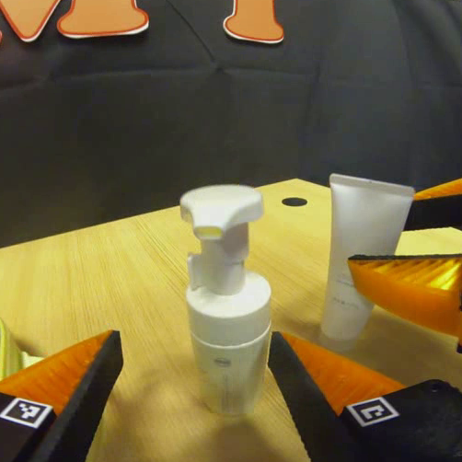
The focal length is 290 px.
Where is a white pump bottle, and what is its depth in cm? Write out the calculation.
Position in the image: (227, 306)
Endpoints: (187, 302), (271, 297)
Size in pixels = sqrt((271 - 187)^2 + (302 - 297)^2) = 84 px
Actual size: about 4.0 cm
Distance from the camera = focal length * actual size / size in pixels = 290 * 4.0 / 84 = 13.8 cm
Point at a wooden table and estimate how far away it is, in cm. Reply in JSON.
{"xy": [121, 270], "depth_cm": 42.2}
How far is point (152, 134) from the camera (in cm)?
53.5
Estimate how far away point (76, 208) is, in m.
0.542
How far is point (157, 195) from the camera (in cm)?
60.6
